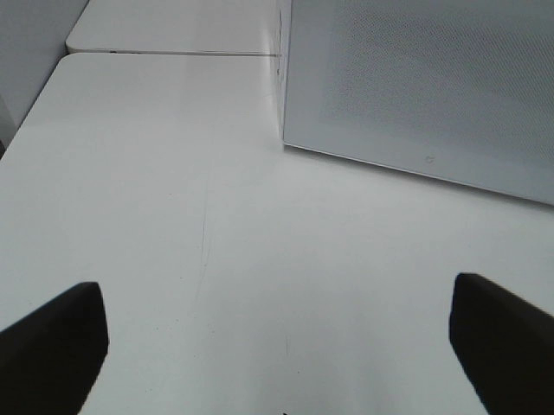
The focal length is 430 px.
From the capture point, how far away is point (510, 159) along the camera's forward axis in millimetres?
457

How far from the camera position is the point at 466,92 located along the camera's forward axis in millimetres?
417

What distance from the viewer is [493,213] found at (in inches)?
19.14

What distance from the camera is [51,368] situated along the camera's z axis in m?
0.094

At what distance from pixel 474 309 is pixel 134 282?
1.198 feet

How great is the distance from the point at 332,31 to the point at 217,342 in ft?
0.999

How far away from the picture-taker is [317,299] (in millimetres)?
408

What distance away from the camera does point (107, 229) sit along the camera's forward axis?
0.459 metres

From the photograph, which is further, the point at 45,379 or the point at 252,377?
the point at 252,377

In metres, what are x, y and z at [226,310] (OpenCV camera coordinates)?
(-0.046, 0.114, 0.398)

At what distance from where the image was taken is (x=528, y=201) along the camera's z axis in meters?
0.500

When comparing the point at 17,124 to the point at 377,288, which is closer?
the point at 377,288

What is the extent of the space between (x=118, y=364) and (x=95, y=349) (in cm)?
28.4

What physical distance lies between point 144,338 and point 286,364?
0.412 feet

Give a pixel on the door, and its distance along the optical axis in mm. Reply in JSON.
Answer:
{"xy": [415, 78], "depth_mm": 421}

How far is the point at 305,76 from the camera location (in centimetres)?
44.8

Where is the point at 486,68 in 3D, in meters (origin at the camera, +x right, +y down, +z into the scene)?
(0.193, -0.110, 0.395)

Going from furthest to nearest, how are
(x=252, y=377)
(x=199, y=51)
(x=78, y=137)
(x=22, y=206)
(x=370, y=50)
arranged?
(x=199, y=51)
(x=78, y=137)
(x=22, y=206)
(x=370, y=50)
(x=252, y=377)
